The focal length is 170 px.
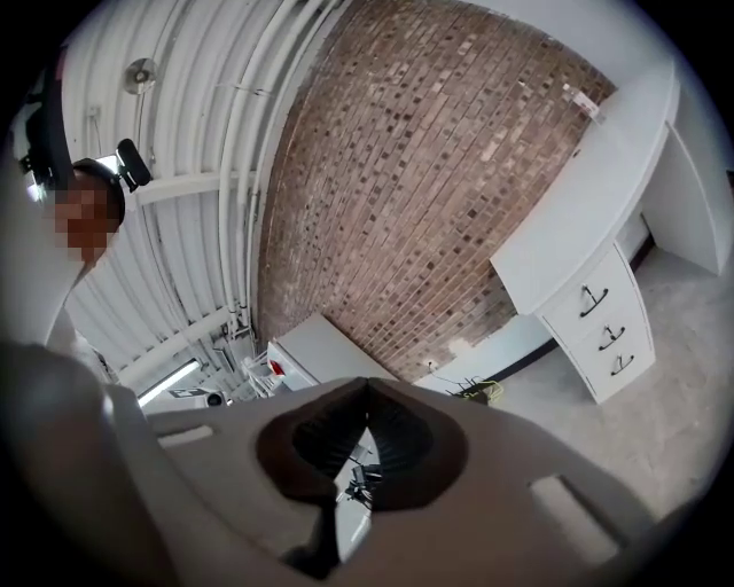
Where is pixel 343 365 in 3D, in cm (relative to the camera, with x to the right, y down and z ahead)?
(-19.7, 61.3, 140.1)

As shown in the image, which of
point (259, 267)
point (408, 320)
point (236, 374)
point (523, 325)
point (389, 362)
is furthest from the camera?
point (236, 374)

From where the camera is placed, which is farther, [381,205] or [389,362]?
[389,362]

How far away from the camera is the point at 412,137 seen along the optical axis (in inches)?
30.47

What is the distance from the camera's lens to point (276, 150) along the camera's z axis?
1.199 meters

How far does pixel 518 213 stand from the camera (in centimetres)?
69.6

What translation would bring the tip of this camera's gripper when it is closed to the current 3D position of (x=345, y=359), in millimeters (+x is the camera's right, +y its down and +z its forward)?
(-176, 528, 1346)

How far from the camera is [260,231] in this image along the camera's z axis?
1.724 meters

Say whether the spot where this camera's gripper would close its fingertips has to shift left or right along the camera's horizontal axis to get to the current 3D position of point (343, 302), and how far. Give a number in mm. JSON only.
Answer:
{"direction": "left", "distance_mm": 201}

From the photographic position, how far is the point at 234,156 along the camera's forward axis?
105.8 centimetres

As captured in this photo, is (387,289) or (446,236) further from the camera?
(387,289)

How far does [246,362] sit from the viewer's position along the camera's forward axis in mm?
2190

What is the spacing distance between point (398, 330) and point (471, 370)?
0.672m

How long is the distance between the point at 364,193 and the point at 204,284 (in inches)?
91.40

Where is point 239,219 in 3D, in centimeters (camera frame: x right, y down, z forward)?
(-121.5, -69.7, 137.1)

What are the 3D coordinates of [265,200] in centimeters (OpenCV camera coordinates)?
(-102.4, -93.7, 149.6)

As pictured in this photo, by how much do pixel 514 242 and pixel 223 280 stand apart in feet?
10.034

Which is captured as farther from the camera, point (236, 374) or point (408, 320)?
point (236, 374)

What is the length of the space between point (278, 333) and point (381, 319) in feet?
6.358

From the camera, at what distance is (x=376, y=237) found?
3.766ft

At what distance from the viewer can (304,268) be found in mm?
1614

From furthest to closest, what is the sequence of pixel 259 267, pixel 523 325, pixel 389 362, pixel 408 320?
pixel 259 267 > pixel 389 362 > pixel 408 320 > pixel 523 325

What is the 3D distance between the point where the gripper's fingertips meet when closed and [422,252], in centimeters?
104.7

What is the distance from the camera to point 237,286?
197.5cm

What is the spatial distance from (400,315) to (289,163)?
1.567 m

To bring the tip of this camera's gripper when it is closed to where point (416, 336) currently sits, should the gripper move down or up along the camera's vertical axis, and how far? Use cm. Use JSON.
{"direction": "down", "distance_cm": 29.3}

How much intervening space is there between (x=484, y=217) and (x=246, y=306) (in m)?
2.833
